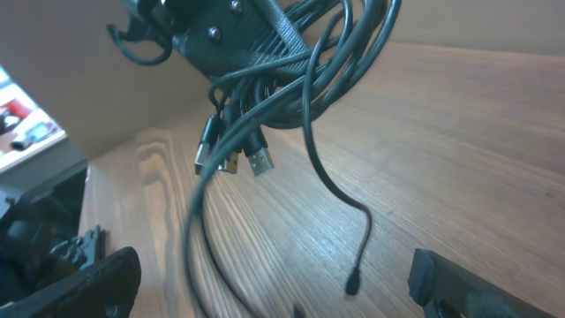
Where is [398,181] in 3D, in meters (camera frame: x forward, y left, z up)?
(0.355, -0.148, -0.029)

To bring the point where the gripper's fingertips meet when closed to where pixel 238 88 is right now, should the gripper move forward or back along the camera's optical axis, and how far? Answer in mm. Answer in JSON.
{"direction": "forward", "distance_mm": 71}

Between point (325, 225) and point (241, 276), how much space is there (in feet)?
0.38

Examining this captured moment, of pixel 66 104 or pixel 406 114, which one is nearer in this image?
pixel 406 114

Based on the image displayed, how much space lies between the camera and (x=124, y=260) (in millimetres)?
84

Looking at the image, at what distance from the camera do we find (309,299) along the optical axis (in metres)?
0.28

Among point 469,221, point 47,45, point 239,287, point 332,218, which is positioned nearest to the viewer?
point 469,221

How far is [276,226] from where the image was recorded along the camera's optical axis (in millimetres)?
372

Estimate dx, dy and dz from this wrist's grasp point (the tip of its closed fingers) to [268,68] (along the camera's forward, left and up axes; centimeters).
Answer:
(6.1, 0.6, 8.4)

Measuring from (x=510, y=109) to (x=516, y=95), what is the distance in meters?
0.03

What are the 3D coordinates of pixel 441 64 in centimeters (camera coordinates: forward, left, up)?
(51.7, -29.5, 17.2)

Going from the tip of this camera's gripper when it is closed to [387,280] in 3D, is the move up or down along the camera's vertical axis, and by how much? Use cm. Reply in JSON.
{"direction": "down", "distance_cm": 8.2}

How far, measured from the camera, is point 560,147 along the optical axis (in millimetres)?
309

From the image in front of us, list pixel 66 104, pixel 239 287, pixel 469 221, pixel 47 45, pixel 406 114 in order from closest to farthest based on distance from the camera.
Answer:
1. pixel 469 221
2. pixel 239 287
3. pixel 406 114
4. pixel 47 45
5. pixel 66 104

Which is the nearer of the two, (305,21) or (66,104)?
(305,21)

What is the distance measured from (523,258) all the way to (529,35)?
15.40 inches

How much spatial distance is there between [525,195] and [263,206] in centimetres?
29.9

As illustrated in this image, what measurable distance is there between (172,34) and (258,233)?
0.875 ft

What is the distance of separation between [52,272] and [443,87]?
606mm

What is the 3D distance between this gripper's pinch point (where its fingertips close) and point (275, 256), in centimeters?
25.5

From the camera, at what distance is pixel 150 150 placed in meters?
0.71

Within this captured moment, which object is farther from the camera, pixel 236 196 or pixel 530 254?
pixel 236 196

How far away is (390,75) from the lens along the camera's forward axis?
55.5cm

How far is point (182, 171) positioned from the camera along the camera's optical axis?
1.868 feet

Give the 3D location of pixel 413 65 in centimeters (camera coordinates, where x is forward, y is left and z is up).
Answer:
(54.9, -25.8, 17.8)

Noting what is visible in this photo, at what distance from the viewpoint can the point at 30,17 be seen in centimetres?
62.4

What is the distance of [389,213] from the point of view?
32.6 cm
